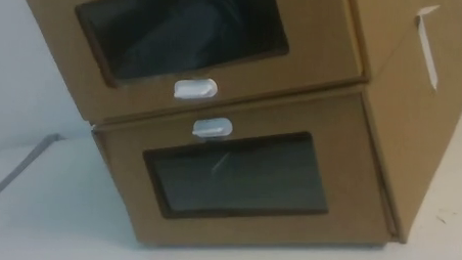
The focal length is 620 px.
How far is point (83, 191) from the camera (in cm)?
88.3
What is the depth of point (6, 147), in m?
1.182
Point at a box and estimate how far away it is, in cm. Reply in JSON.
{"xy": [256, 29], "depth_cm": 45.0}
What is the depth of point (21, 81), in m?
1.079
